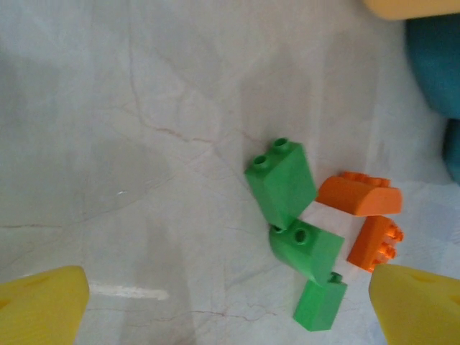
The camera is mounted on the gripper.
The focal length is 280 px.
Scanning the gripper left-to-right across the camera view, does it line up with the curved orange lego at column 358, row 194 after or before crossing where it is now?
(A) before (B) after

(B)

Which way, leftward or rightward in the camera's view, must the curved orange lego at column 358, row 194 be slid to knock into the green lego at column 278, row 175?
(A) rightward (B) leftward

(B)

